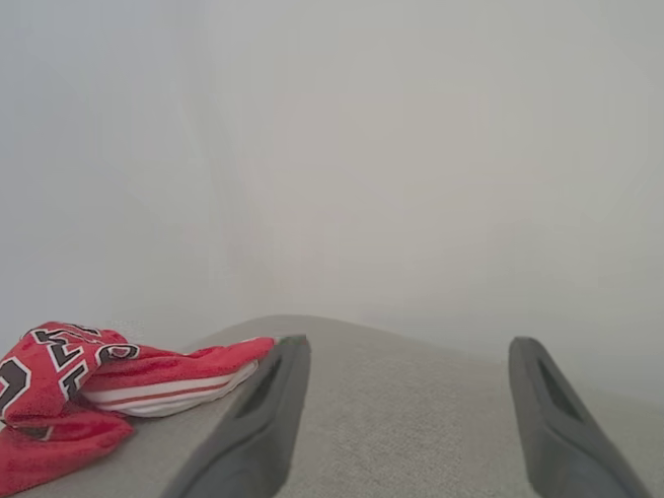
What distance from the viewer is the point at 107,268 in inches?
37.69

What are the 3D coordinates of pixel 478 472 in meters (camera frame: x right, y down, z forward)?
(0.090, 0.138, 0.296)

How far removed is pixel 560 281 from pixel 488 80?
0.218m

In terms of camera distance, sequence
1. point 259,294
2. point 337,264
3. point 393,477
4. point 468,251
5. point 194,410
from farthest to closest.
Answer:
1. point 259,294
2. point 337,264
3. point 468,251
4. point 194,410
5. point 393,477

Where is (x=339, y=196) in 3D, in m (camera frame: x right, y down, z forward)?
(0.010, -0.072, 0.695)

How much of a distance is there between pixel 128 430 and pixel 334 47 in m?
0.469

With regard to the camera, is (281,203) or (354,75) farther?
(281,203)

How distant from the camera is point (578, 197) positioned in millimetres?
456

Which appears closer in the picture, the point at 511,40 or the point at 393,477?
the point at 393,477

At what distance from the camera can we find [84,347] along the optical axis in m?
0.399

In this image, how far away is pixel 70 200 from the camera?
906 mm

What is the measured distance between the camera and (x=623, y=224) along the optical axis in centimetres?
43.1

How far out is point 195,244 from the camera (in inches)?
41.32

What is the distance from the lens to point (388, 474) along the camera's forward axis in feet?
1.020

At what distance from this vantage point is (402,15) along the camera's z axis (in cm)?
53.3

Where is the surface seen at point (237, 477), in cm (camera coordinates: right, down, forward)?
(-1.4, 3.5, 7.7)

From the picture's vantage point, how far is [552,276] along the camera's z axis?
50.0cm

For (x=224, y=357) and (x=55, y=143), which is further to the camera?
(x=55, y=143)

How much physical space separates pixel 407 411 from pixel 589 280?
0.242 meters

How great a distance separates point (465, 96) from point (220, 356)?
0.349 meters

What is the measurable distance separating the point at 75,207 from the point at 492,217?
0.717 meters

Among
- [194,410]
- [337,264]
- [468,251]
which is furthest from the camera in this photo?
[337,264]

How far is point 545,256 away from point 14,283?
821 mm
